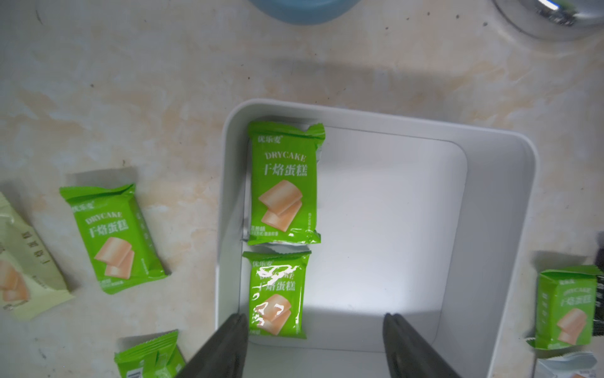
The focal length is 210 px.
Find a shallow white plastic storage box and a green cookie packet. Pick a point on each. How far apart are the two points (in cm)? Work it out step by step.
Shallow white plastic storage box: pixel (426, 186), depth ≈ 17.5 cm
Green cookie packet: pixel (277, 274), depth ≈ 15.5 cm
Offset in the image plane ≈ 13.5 cm
Depth offset = 17.5 - 15.5 = 2.0 cm
Distance = √(offset in the image plane² + depth offset²) = √(13.5² + 2.0²) = 13.6 cm
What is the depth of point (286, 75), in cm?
15.9
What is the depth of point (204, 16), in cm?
15.2
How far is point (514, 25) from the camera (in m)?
0.155
